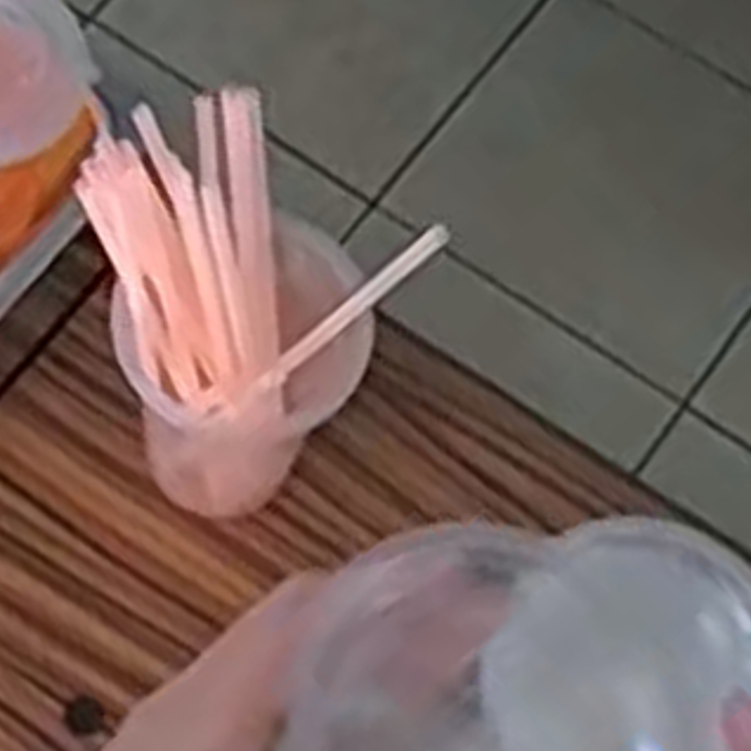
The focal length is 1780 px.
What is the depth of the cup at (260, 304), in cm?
64.5
